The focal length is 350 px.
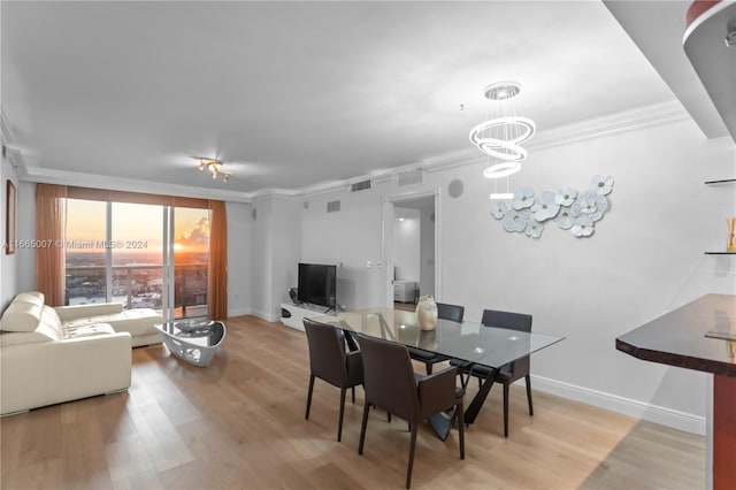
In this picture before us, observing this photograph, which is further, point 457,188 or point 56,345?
point 457,188

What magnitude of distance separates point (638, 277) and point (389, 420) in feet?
7.83

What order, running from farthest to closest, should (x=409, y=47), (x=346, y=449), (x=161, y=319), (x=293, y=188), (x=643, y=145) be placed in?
1. (x=293, y=188)
2. (x=161, y=319)
3. (x=643, y=145)
4. (x=346, y=449)
5. (x=409, y=47)

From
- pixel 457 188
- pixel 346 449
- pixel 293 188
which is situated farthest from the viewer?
pixel 293 188

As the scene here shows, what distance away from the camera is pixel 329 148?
4039 millimetres

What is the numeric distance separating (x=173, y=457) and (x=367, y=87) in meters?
2.86

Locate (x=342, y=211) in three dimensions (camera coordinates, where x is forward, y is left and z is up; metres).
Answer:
(5.98, 0.44, 0.58)

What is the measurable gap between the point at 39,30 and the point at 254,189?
486cm

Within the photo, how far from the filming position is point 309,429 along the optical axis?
2.74 metres

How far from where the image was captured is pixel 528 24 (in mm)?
1804

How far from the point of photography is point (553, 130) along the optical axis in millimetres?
3340

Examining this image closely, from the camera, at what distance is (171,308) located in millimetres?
6570

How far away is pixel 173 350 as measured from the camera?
452cm

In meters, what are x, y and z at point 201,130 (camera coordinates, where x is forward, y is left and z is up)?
(3.42, 1.61, 1.11)

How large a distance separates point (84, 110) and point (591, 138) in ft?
14.4

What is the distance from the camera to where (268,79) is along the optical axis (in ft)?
7.95

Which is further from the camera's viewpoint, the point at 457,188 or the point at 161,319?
the point at 161,319

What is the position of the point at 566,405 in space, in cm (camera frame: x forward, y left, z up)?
(317, -179, -145)

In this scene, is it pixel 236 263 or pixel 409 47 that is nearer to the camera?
pixel 409 47

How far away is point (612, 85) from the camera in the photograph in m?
2.46

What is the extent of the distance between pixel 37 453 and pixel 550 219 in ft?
14.7

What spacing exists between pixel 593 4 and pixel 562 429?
282 centimetres

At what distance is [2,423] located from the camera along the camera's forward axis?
9.14 ft
